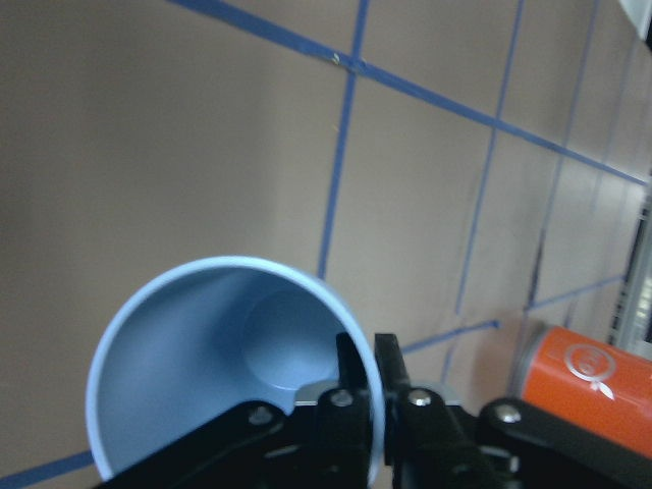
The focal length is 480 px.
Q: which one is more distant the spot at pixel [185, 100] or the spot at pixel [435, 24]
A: spot at pixel [435, 24]
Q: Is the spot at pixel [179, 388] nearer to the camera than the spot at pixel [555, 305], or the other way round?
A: spot at pixel [179, 388]
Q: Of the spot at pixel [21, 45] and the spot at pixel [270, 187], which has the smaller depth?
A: spot at pixel [21, 45]
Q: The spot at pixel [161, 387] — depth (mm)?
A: 156
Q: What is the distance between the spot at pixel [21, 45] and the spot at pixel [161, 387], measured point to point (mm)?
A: 134
